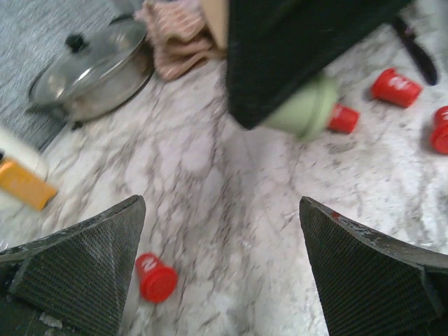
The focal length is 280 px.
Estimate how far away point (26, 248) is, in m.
0.080
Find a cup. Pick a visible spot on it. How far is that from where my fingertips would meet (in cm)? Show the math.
Where the fingertips would meet: at (212, 202), depth ≈ 15.0 cm
Cup: at (393, 87), depth ≈ 29.9 cm
Forward = object depth - fingertip depth = 29.9 - 15.0 = 14.9 cm
Right of the fingertips ≈ 19.3 cm
Down from the fingertips ≈ -10.7 cm
Distance = sqrt(forward^2 + right^2 + down^2) = sqrt(14.9^2 + 19.3^2 + (-10.7)^2) = 26.6 cm
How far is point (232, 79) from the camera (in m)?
0.106
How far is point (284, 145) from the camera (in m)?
0.335
